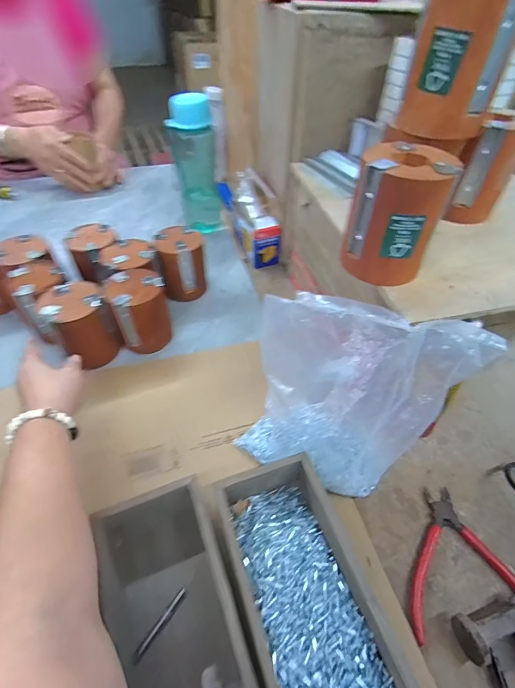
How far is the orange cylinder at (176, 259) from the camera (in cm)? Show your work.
Edge pixels: (174, 226), (192, 301)
True span ≈ 12.9 cm
Span in the image = √((192 - 174)² + (301 - 226)²) = 77 px
Focal length ≈ 350 px
Depth = focal length × true span / span in the image = 350 × 12.9 / 77 = 58.6 cm
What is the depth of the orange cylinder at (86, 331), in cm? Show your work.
Edge pixels: (56, 285), (108, 364)
True span ≈ 13.1 cm
Span in the image = √((108 - 56)² + (364 - 285)²) = 95 px
Depth = focal length × true span / span in the image = 350 × 13.1 / 95 = 48.3 cm
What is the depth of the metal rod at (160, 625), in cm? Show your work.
Edge pixels: (185, 590), (133, 661)
True span ≈ 7.8 cm
Span in the image = √((185 - 133)² + (661 - 590)²) = 88 px
Depth = focal length × true span / span in the image = 350 × 7.8 / 88 = 31.0 cm
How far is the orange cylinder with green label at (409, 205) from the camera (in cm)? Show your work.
Edge pixels: (415, 143), (380, 286)
True span ≈ 13.2 cm
Span in the image = √((415 - 380)² + (286 - 143)²) = 147 px
Depth = focal length × true span / span in the image = 350 × 13.2 / 147 = 31.4 cm
